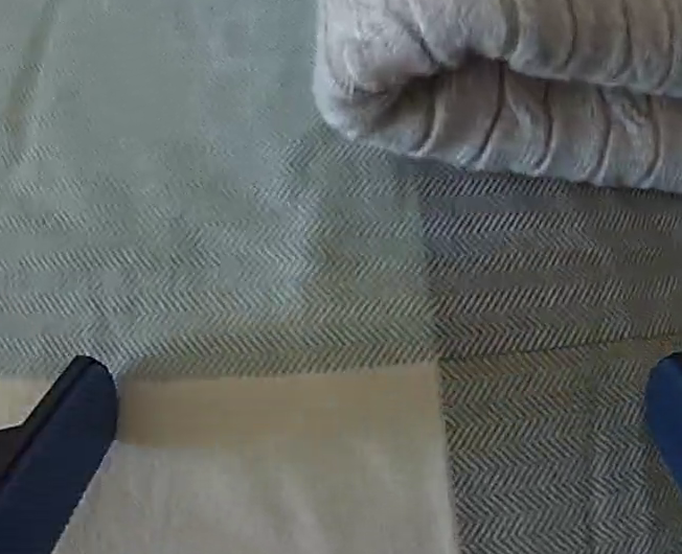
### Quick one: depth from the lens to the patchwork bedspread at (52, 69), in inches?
5.5

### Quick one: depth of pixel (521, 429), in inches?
4.5

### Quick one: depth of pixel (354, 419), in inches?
4.5

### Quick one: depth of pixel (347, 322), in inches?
4.8

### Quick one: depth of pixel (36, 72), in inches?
5.5

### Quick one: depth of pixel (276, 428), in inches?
4.5

